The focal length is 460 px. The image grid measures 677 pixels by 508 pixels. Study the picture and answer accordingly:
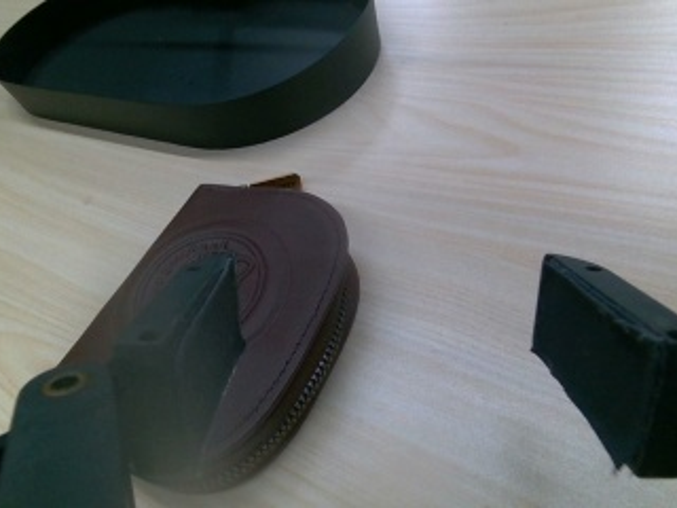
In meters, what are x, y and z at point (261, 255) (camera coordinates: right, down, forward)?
(-0.027, 0.000, 0.165)

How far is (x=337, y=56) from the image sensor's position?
0.230 meters

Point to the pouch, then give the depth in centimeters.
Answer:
(248, 286), 15.7 centimeters

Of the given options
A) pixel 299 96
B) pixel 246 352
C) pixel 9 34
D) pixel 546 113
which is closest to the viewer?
pixel 246 352

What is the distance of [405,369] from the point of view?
0.511ft

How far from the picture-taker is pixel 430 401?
148mm

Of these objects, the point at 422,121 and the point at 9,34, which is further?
the point at 9,34

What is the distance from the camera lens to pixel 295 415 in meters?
0.141

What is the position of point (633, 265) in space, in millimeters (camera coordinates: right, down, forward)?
(103, 4, 157)

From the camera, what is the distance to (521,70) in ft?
0.751

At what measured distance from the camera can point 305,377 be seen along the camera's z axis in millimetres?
140

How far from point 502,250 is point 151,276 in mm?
131

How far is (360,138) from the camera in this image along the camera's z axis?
22.8cm

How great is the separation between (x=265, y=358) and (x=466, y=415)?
6.5cm

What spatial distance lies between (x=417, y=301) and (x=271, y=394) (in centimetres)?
6.5

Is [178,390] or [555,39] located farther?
[555,39]

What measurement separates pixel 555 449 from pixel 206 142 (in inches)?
8.37

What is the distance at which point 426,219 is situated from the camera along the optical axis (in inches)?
7.48
